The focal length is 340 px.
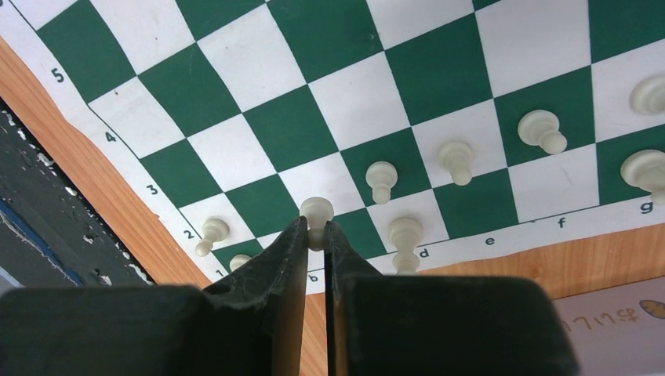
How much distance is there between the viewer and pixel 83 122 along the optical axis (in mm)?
181

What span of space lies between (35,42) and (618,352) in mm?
324

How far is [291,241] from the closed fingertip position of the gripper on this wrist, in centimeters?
3.5

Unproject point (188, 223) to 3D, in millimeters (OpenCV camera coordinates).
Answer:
(-90, 24, 215)

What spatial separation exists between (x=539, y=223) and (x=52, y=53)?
26.2cm

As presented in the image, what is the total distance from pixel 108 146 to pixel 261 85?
10.2 centimetres

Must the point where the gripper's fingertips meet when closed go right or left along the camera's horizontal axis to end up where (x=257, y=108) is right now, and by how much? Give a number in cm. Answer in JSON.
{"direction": "left", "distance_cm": 2.9}

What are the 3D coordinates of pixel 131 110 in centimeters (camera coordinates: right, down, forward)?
(-10.3, -4.0, 17.4)

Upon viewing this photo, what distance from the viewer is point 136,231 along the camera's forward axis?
0.748 ft

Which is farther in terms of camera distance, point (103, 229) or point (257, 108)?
point (103, 229)

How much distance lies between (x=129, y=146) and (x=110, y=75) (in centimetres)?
4.0

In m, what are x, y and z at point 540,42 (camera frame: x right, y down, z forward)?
(0.084, -0.057, 0.132)

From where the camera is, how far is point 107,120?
0.588 feet

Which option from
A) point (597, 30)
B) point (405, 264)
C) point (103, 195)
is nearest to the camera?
point (597, 30)

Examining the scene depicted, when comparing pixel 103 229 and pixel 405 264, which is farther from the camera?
pixel 103 229

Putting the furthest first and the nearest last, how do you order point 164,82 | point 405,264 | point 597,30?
point 405,264 → point 164,82 → point 597,30

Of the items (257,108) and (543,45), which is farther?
(257,108)

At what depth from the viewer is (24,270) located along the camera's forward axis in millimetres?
264

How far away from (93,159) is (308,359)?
223mm

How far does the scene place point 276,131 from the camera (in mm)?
170

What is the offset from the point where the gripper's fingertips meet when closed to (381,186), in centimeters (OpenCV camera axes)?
(3.2, -1.8, 2.0)

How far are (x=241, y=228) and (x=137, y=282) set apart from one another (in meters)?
0.12

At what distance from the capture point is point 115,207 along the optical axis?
0.22m

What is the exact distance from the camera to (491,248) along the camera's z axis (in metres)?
0.19

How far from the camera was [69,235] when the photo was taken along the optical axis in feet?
0.79

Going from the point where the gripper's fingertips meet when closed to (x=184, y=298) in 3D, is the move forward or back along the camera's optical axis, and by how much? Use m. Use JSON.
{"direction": "back", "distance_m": 0.116}

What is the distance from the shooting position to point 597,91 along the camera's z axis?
5.45 inches
